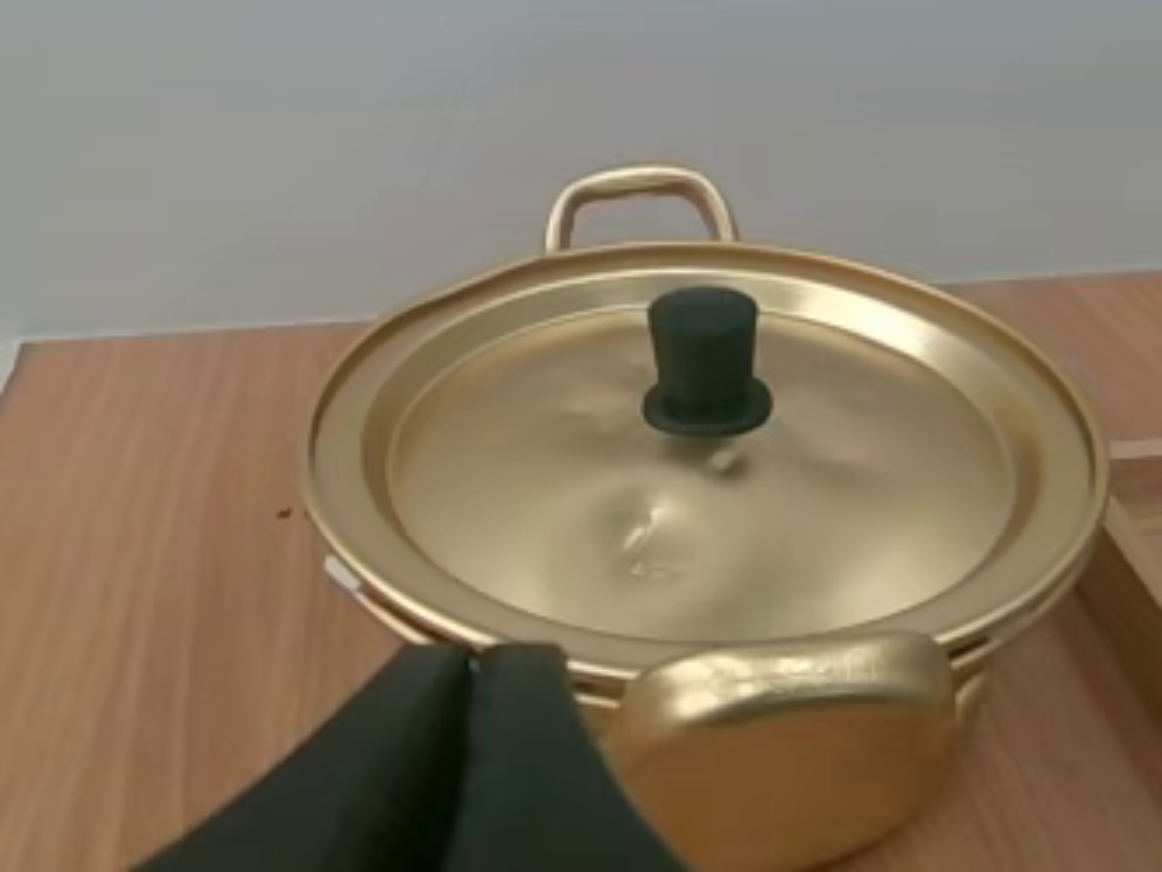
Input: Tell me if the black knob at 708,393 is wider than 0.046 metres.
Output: No.
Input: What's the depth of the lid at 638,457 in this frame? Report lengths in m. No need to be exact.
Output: Roughly 0.29 metres.
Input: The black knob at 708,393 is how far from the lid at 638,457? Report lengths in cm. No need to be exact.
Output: Roughly 2 centimetres.
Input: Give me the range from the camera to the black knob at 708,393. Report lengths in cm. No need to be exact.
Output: Roughly 29 centimetres.
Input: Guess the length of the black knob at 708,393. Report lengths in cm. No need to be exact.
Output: Roughly 3 centimetres.
